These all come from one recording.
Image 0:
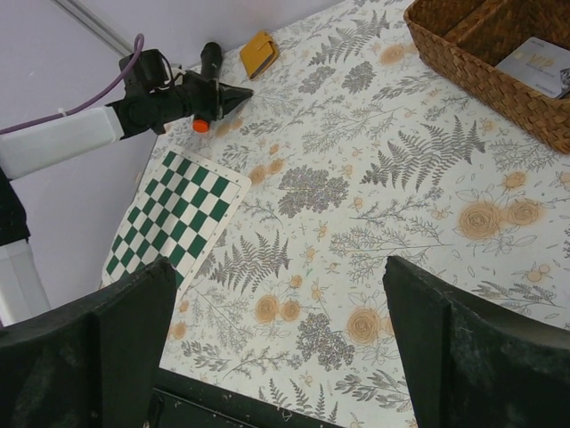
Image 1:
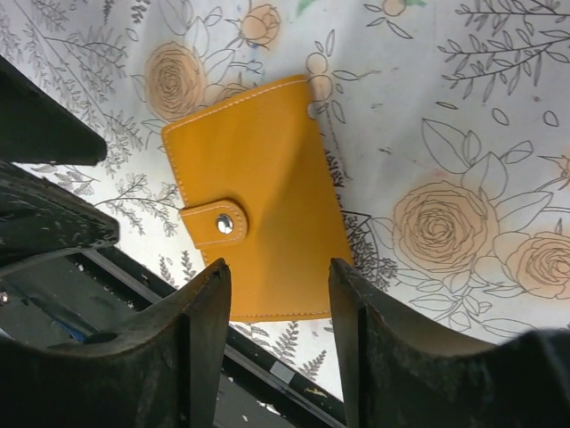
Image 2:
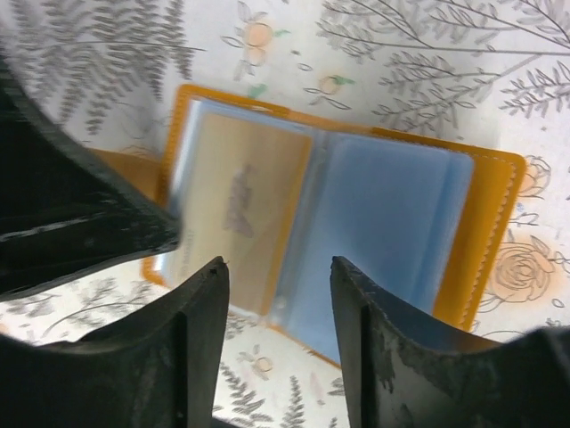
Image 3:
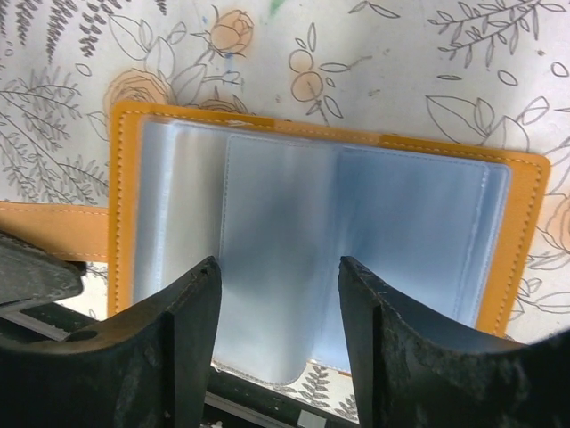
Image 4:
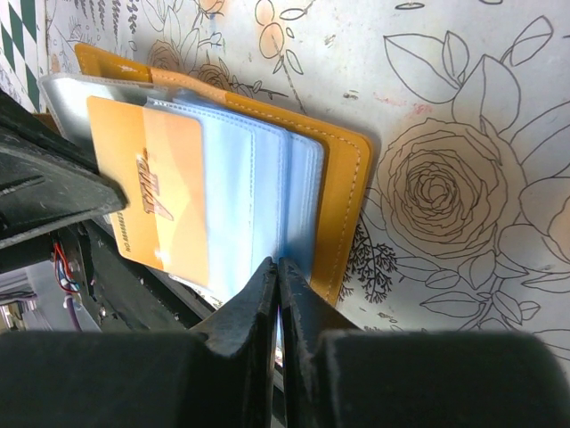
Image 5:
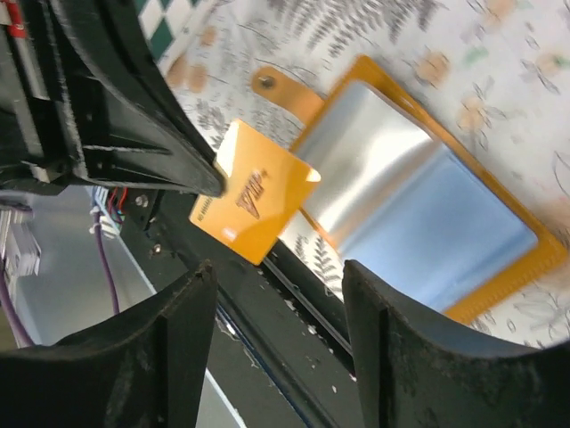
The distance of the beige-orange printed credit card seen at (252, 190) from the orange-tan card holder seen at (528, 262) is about 146 mm.
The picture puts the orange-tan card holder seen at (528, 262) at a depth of 189 mm.
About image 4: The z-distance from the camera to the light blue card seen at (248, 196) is 141 mm.
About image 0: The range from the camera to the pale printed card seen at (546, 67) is 427 mm.
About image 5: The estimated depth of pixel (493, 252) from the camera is 196 mm.
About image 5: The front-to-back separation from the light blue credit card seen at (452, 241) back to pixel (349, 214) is 39 mm.
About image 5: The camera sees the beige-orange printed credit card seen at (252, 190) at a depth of 219 mm.
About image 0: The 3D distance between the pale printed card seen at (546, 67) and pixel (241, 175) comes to 457 mm.
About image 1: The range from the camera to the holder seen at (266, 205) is 170 mm.
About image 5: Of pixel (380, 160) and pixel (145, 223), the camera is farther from pixel (145, 223).
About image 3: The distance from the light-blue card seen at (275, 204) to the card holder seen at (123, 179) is 54 mm.
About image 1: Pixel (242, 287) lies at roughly 187 mm from the camera.
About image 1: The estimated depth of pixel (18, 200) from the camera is 129 mm.
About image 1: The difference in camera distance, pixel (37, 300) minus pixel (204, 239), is 114 mm.
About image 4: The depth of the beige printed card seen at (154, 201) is 169 mm.
